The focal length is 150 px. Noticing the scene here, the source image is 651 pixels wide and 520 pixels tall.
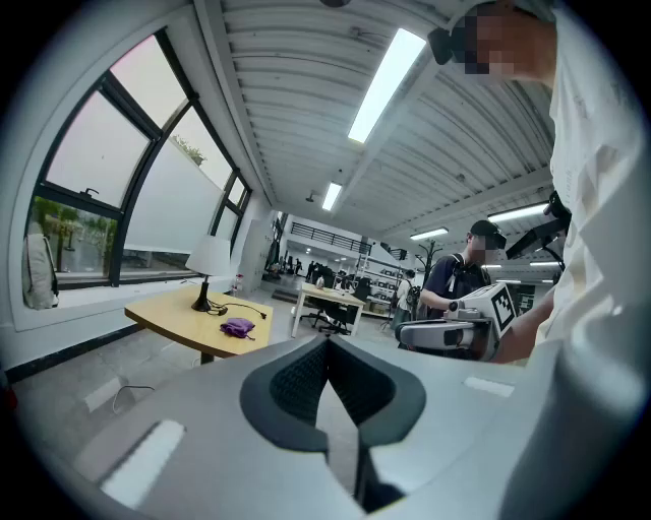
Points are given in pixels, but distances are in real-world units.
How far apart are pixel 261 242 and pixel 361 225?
290.1cm

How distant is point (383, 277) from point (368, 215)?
1.85m

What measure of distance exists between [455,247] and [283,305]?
525.0cm

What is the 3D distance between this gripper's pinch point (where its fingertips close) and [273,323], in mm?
2737

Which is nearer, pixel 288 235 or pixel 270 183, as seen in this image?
pixel 270 183

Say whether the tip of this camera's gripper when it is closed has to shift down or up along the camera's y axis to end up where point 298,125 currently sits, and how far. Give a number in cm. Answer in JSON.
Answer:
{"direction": "up", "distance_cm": 191.6}

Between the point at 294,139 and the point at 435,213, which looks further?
the point at 435,213

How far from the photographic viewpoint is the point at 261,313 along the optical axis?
814 millimetres

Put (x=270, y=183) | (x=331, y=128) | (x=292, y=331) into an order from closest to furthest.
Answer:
(x=331, y=128) < (x=292, y=331) < (x=270, y=183)

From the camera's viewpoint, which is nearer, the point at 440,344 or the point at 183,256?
the point at 440,344

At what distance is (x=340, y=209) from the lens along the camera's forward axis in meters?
4.26

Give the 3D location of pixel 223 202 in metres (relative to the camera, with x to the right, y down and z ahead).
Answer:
(-1.883, -1.070, 2.459)

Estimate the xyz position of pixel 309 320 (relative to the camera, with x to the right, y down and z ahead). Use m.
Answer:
(-0.306, 1.247, 3.024)

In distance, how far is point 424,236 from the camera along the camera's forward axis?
10.782 feet

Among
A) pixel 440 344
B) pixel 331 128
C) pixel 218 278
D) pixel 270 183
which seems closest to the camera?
pixel 440 344

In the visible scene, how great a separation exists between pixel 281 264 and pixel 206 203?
303.0 cm

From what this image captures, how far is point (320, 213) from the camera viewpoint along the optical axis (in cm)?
463.5

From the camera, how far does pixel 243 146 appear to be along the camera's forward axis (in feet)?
6.58

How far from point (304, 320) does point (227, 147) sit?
3.44 meters

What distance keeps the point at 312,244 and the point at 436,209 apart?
10.930 feet

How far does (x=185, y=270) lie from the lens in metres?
2.02

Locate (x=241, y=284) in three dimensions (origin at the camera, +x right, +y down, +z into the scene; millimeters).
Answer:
(-1896, 572, 3239)

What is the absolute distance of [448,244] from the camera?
405.9 centimetres

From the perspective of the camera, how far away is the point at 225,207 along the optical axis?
2641 mm

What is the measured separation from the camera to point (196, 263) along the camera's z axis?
0.55m

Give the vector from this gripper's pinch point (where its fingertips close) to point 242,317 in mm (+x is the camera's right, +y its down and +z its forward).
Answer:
(-436, 248, 610)

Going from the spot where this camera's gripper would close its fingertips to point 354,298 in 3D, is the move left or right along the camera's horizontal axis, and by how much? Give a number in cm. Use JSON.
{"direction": "right", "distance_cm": 49.3}
